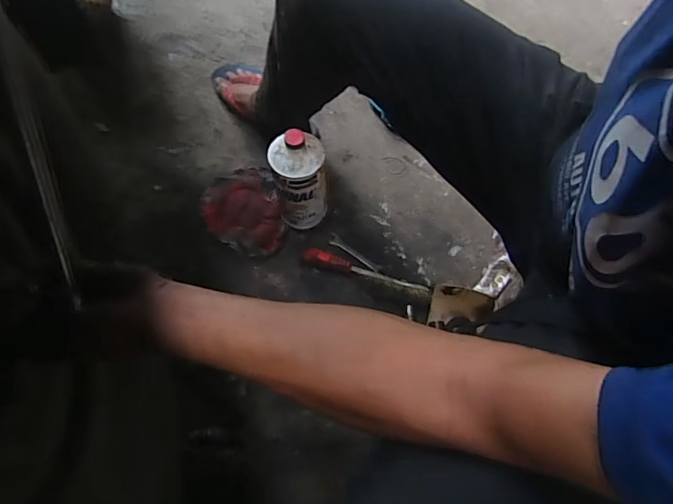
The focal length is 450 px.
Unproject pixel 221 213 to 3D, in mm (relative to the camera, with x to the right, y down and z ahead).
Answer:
(-212, -70, 845)

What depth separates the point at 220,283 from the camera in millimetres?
775

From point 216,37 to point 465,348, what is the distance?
993 mm

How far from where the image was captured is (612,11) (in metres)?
1.080

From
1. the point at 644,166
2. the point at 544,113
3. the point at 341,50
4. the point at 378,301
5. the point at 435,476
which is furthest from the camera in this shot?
the point at 378,301

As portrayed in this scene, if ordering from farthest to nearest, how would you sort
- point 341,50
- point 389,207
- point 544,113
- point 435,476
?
point 389,207, point 341,50, point 544,113, point 435,476

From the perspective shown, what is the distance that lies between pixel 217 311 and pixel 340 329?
102mm

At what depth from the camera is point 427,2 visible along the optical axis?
454mm

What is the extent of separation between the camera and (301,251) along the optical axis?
2.692 ft

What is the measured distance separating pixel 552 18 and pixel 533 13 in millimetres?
48

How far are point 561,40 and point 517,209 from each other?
2.627 feet

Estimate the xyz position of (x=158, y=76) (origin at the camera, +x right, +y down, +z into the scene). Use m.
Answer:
(-0.382, -0.379, 0.992)

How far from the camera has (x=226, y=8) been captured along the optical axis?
3.558 ft

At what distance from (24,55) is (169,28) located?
0.640 metres

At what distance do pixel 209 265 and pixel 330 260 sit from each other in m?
0.207

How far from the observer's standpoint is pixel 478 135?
49.1cm

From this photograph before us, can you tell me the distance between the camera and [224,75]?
37.44 inches

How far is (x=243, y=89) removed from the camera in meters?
0.906

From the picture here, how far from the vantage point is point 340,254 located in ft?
2.662

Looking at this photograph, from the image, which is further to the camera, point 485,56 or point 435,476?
point 485,56

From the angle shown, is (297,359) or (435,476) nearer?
(435,476)

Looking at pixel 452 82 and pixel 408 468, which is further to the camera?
pixel 452 82

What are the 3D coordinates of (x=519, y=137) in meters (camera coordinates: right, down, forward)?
(0.194, -0.122, 0.477)
